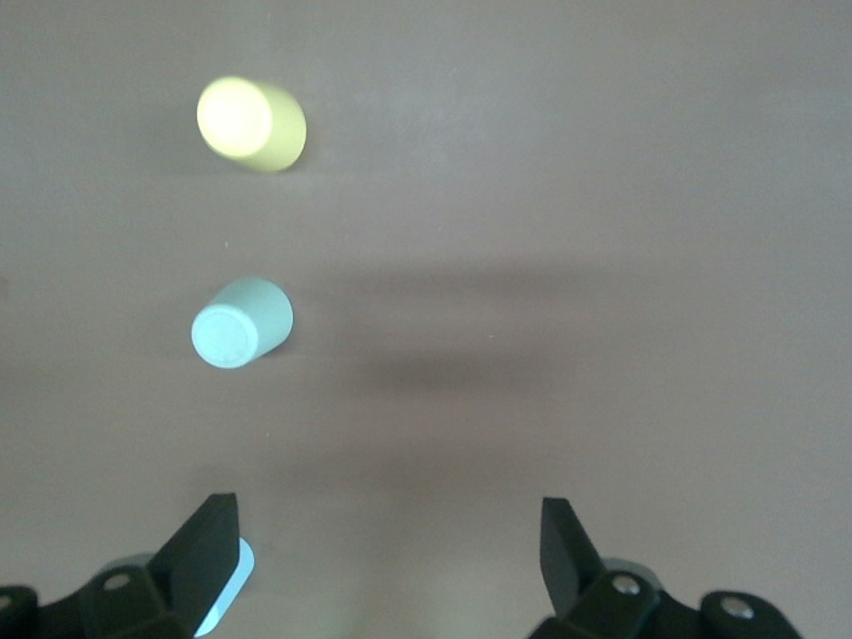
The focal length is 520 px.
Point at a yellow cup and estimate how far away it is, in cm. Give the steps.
Location: (253, 125)
Opposite edges: (238, 162), (264, 84)
Size in pixels = sqrt((264 - 238)^2 + (162 - 84)^2) = 82 px
Real size ≈ 6.2 cm
Distance from the camera = focal length * real size / size in pixels = 520 * 6.2 / 82 = 39.3 cm
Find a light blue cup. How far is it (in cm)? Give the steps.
Location: (246, 320)
Opposite edges: (214, 297), (268, 351)
Size in pixels = sqrt((268 - 214)^2 + (351 - 297)^2) = 76 px
Real size ≈ 6.3 cm
Distance from the camera = focal length * real size / size in pixels = 520 * 6.3 / 76 = 43.1 cm
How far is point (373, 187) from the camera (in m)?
0.474
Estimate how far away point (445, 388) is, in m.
0.523
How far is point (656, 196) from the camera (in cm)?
47.6
